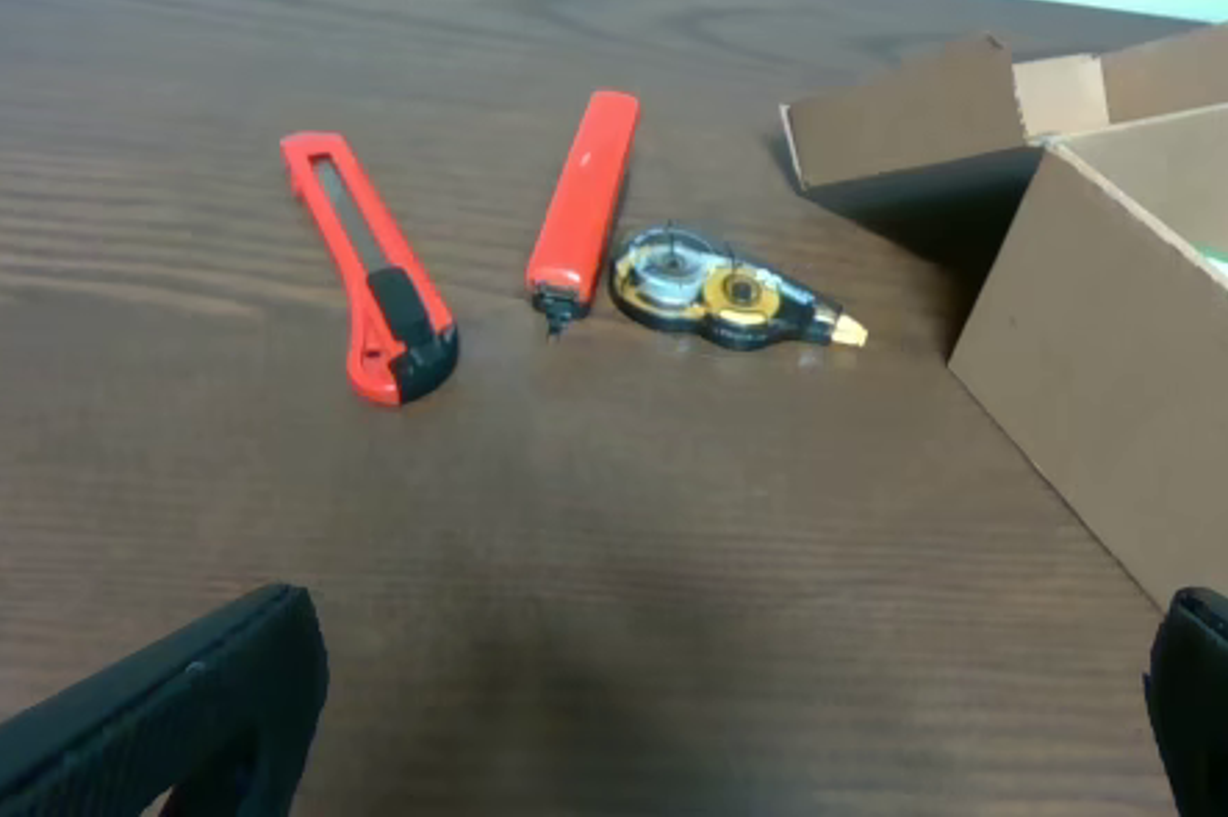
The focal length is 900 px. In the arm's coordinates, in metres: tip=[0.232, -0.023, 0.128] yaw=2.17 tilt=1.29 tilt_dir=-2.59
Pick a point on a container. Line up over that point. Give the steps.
Container: pixel (1209, 389)
Where the gripper would land: below the picture
Gap right in the picture: about 0.140 m
Gap up in the picture: about 0.116 m
Picture right, in the arm's axes = (cos(yaw), sin(yaw)) = (cos(2.17), sin(2.17)) = (-0.564, 0.826)
Picture up, in the arm's axes = (-sin(yaw), cos(yaw)) = (-0.826, -0.564)
Move = gap right * picture right + gap up * picture up = 0.140 * (-0.564, 0.826) + 0.116 * (-0.826, -0.564) = (-0.175, 0.050) m
New position = tip + move = (0.232, -0.023) + (-0.175, 0.050) = (0.057, 0.027) m
Length of the move = sqrt((-0.175)^2 + 0.050^2) = 0.182 m
Lined up already (within 0.02 m)? 0.182 >= 0.02, so no
